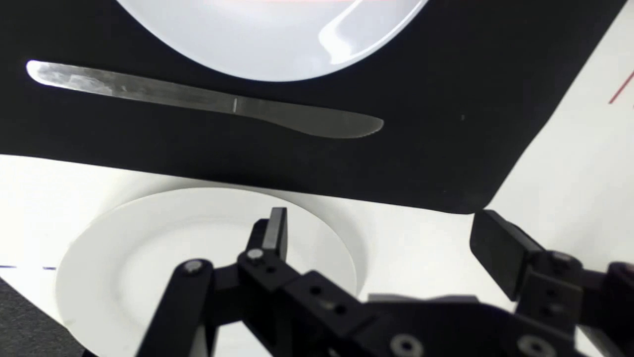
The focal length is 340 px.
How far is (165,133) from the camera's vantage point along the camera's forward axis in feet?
0.738

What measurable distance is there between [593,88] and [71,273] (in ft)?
1.357

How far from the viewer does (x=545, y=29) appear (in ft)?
0.716

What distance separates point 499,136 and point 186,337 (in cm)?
26.1

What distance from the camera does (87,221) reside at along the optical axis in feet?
0.838

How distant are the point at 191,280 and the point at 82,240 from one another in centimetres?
19.1

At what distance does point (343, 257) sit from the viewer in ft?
0.939

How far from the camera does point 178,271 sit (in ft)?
0.341

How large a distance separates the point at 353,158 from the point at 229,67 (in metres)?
0.113

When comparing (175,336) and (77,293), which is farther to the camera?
(77,293)

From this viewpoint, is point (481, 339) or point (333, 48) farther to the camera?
point (333, 48)

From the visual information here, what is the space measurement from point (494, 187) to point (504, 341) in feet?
0.818

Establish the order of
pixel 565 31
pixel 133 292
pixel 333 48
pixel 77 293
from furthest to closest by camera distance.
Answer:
pixel 133 292
pixel 77 293
pixel 565 31
pixel 333 48

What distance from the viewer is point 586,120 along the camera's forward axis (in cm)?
26.7

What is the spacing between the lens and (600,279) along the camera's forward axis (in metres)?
0.111

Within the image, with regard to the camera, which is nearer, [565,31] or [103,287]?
[565,31]

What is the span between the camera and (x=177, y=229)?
0.261m

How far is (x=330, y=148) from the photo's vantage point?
248 millimetres

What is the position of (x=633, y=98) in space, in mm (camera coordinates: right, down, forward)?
(248, -61, 261)

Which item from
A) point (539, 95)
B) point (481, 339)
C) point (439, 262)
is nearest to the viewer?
point (481, 339)

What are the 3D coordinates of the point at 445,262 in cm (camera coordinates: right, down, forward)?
(13.4, 8.4, 33.9)

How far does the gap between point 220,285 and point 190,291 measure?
14mm

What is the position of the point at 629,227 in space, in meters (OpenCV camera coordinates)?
(0.327, 0.051, 0.350)
